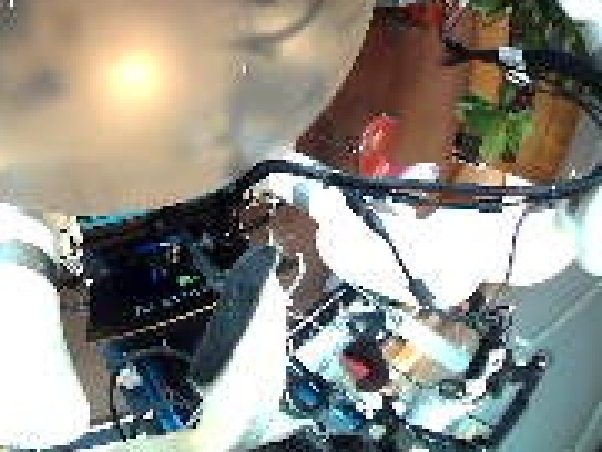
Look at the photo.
Q1. I'd like to know which is nearer the camera: pixel (131, 194) or pixel (414, 58). Answer in a sentence.
A1. That would be pixel (131, 194).

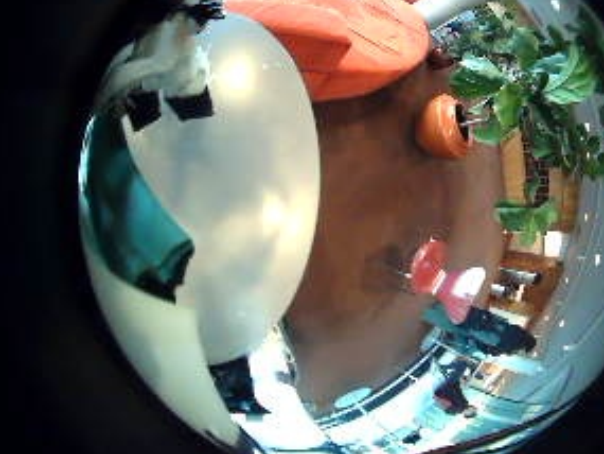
Q2. I'd like to know which is nearer the camera: pixel (285, 206) or pixel (352, 257). Answer in a sentence.
A2. That would be pixel (285, 206).

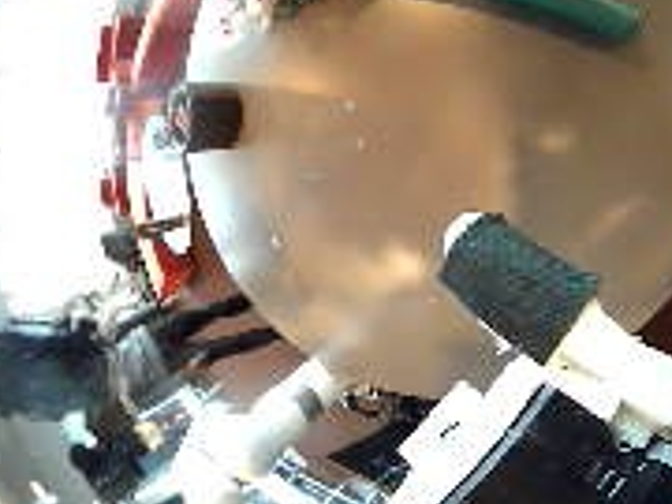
Q3. I'd like to know which is nearer the camera: pixel (375, 296) or pixel (420, 1). Answer in a sentence.
A3. That would be pixel (420, 1).

